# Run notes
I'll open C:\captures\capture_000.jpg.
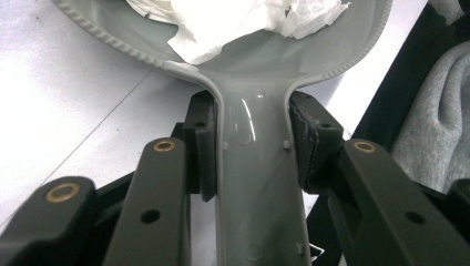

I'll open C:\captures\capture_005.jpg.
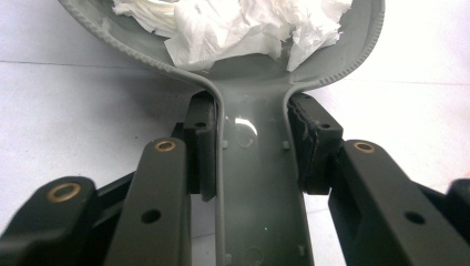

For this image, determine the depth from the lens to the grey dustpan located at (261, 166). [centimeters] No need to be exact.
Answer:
approximately 9 centimeters
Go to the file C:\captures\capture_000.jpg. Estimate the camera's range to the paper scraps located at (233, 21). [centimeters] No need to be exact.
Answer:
approximately 11 centimeters
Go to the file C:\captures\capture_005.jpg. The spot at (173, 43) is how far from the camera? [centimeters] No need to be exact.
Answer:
approximately 11 centimeters
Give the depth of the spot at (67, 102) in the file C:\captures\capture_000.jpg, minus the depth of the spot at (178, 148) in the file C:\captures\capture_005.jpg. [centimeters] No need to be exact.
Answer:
3 centimeters
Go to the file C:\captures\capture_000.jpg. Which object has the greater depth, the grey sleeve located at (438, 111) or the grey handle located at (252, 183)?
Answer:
the grey sleeve
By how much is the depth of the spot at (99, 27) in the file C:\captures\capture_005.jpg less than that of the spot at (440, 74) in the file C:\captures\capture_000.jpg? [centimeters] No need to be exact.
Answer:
16 centimeters
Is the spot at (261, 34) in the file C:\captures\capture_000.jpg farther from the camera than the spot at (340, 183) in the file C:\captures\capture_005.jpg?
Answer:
yes
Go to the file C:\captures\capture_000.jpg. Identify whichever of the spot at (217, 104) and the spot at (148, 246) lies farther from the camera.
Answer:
the spot at (217, 104)
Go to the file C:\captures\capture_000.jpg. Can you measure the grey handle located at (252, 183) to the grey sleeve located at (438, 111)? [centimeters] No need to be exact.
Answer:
approximately 24 centimeters
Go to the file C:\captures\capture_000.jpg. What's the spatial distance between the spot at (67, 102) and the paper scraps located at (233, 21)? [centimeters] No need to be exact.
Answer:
approximately 8 centimeters
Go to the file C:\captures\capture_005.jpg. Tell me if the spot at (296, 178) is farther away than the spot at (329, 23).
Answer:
no
